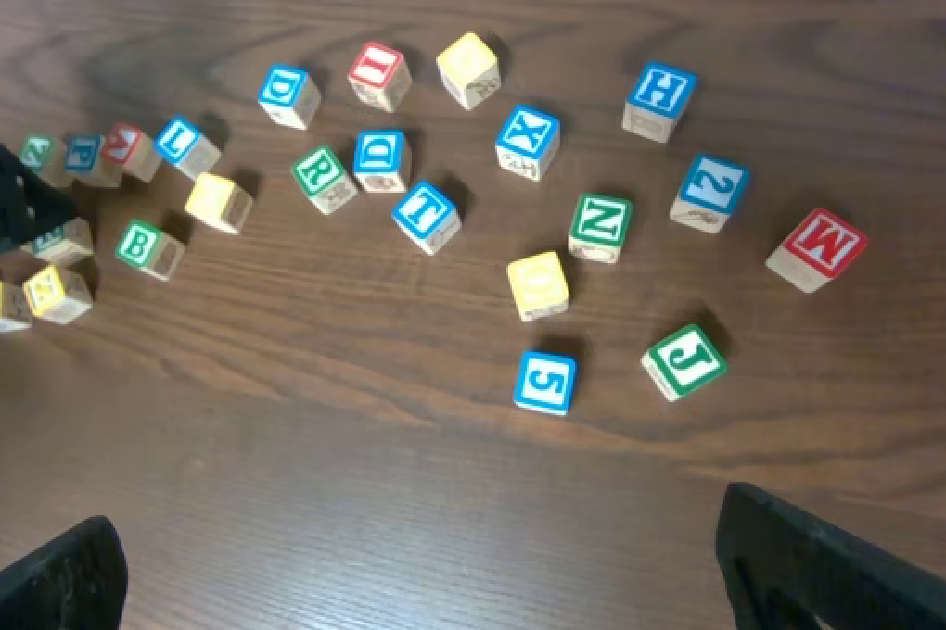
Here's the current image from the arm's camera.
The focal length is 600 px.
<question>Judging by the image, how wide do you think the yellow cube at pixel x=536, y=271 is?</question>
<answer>29 mm</answer>
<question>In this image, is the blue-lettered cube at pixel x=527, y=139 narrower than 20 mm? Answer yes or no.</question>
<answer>no</answer>
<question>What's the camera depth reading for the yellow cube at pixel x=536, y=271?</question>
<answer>351 mm</answer>
